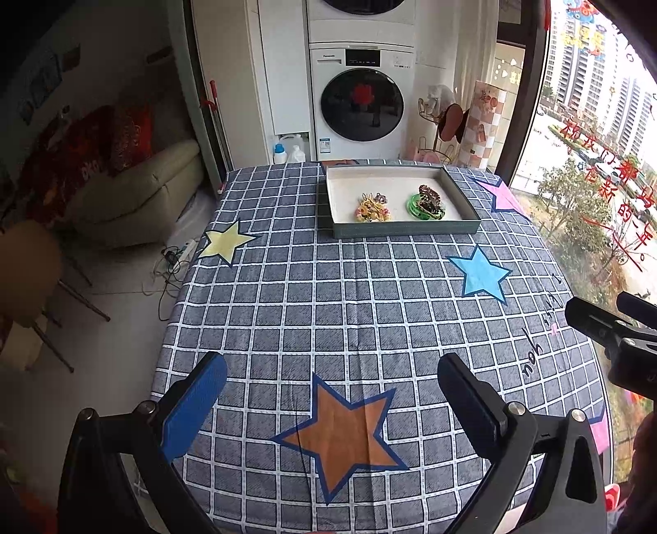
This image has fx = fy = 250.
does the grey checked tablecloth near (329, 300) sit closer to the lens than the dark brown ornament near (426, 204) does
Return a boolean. True
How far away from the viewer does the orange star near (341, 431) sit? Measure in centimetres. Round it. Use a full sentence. Along the camera's viewing axis, the orange star near (341, 431) is 26 centimeters out.
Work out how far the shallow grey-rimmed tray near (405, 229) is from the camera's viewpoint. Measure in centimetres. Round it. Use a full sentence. Along the camera's viewing axis, the shallow grey-rimmed tray near (405, 229) is 43 centimeters out.
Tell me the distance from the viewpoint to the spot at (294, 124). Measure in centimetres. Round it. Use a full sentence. The z-distance from the camera to the spot at (294, 124) is 139 centimeters.
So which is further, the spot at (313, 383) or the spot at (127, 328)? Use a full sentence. Between the spot at (127, 328) and the spot at (313, 383), the one that lies farther from the camera is the spot at (127, 328).
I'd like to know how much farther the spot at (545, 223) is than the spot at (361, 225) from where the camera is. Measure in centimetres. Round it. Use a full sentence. The depth gap between the spot at (361, 225) and the farther spot at (545, 223) is 70 centimeters.
